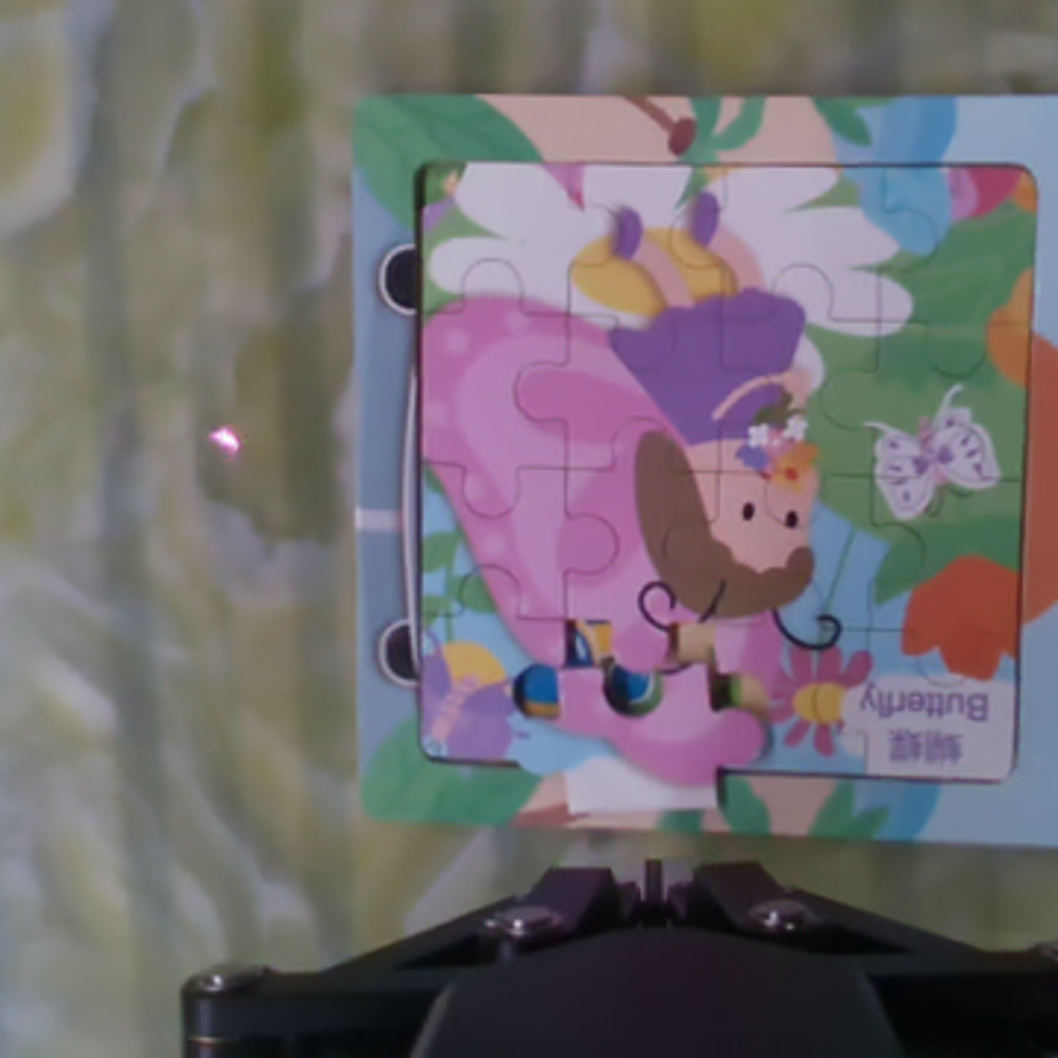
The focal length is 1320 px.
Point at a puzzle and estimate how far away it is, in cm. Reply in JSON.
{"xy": [733, 339], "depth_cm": 26.4}
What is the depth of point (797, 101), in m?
0.260
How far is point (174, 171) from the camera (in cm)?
27.4
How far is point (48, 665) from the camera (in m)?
0.285
